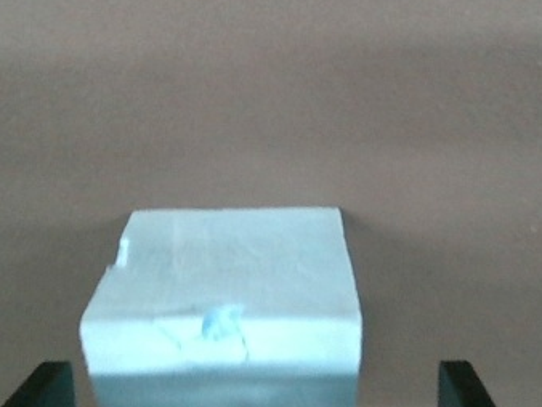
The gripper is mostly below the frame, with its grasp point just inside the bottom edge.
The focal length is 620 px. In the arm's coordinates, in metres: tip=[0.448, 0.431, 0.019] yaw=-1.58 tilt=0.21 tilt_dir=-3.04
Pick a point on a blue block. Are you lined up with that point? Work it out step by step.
Blue block: at (226, 362)
Spot straight below the gripper: (244, 389)
Gap right in the picture ≈ -0.002 m
Gap up in the picture ≈ 0.025 m
Picture right, in the arm's axes = (cos(yaw), sin(yaw)) = (cos(-1.58), sin(-1.58)) = (-0.009, -1.000)
Picture up, in the arm's axes = (-sin(yaw), cos(yaw)) = (1.000, -0.009)
Move = gap right × picture right + gap up × picture up = -0.002 × (-0.009, -1.000) + 0.025 × (1.000, -0.009) = (0.025, 0.002) m
New position = tip + move = (0.448, 0.431) + (0.025, 0.002) = (0.473, 0.433) m
Distance to move = √(0.025² + 0.002²) = 0.025 m
Lined up (within 0.02 m)? 0.025 ≥ 0.02, so no
